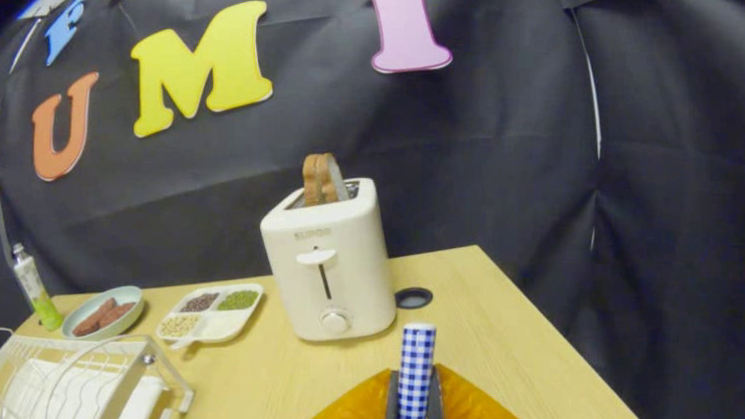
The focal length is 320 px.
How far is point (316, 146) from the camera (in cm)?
58.0
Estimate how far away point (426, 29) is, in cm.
52.2
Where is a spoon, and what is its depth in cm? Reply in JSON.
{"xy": [415, 388], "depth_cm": 10.9}
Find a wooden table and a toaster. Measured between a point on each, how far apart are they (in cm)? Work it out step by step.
Wooden table: pixel (526, 348), depth ≈ 29.5 cm
Toaster: pixel (330, 269), depth ≈ 30.0 cm
Offset in the image plane ≈ 21.2 cm
Depth offset = 30.0 − 29.5 = 0.5 cm
Distance = √(offset in the image plane² + depth offset²) = √(21.2² + 0.5²) = 21.2 cm
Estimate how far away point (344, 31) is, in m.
0.498
